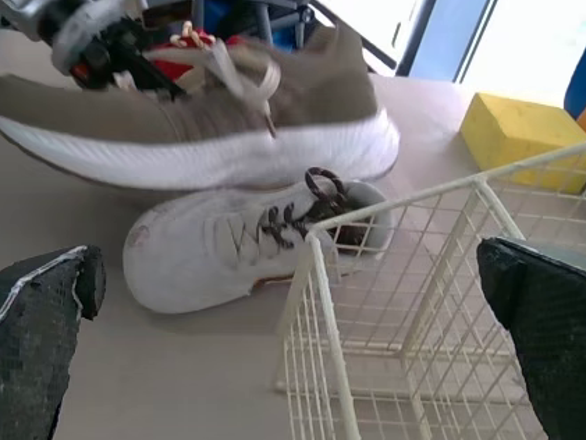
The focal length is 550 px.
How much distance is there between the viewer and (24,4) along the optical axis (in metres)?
0.378

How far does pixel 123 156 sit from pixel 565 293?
0.997 ft

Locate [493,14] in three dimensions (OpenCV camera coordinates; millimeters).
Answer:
(510, -526, 1422)

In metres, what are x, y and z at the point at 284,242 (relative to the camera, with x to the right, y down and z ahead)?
(-0.006, 0.014, 0.329)

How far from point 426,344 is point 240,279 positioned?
0.382 feet

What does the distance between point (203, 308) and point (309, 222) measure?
0.091 metres

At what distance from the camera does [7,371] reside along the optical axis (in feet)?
0.220

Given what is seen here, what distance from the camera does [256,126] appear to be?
36.7cm

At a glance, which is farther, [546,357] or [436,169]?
[436,169]

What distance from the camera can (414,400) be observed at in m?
0.322

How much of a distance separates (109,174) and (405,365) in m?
0.216

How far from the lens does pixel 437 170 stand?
21.51 inches

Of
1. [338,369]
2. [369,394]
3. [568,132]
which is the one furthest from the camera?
[568,132]

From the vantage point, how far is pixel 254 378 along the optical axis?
31.6 centimetres

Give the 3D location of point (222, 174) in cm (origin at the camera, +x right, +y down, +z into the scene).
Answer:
(-4.9, -3.0, 36.3)

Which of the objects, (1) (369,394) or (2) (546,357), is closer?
(2) (546,357)

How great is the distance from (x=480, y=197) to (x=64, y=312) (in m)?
0.201

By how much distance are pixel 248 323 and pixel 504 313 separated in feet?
0.859

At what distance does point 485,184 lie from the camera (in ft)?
0.789

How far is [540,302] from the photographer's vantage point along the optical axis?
0.089 meters

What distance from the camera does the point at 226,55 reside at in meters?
0.357

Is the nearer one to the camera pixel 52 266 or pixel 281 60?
pixel 52 266

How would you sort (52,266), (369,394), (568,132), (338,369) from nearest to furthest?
(52,266) → (338,369) → (369,394) → (568,132)
